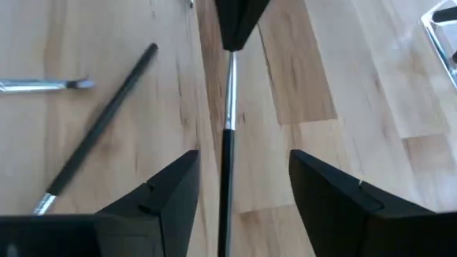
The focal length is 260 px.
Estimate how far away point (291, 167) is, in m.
0.10
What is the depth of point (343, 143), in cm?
17.1
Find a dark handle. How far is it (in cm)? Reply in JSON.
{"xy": [87, 143], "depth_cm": 14.3}
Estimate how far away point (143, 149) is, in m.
0.15
